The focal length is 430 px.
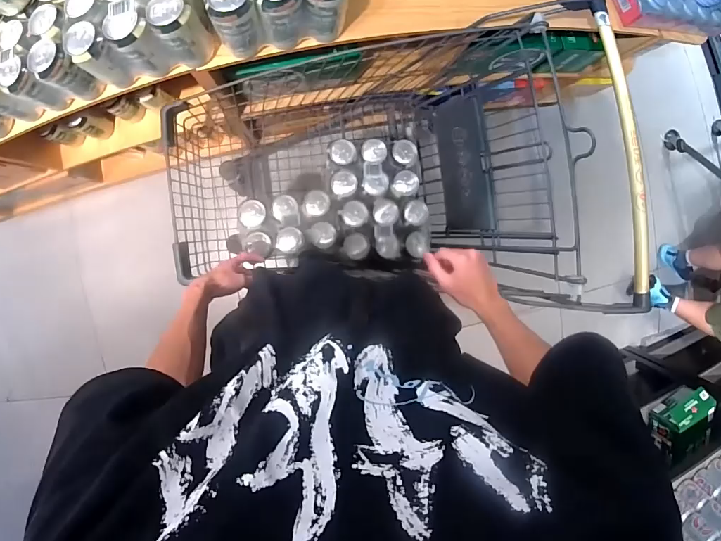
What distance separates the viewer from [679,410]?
1.04 metres

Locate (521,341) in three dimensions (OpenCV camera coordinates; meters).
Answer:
(0.230, 0.098, 0.574)

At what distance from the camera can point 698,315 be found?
1168mm

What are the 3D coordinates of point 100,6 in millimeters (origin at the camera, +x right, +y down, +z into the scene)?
(-348, -377, 439)

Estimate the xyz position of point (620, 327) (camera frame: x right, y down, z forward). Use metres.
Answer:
(1.115, 0.237, 1.578)

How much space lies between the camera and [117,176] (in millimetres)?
1217

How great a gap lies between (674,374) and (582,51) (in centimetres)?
116.6

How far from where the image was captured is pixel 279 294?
56.4 cm

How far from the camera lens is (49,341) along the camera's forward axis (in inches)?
49.86

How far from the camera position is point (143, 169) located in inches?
47.65

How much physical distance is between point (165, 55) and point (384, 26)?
35.4 cm

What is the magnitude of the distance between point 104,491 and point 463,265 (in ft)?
1.85

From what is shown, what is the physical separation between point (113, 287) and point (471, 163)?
110.4 centimetres

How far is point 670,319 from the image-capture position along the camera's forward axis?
154.7 centimetres

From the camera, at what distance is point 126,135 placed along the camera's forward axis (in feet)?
3.05

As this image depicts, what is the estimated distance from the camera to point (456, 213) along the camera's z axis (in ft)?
2.87
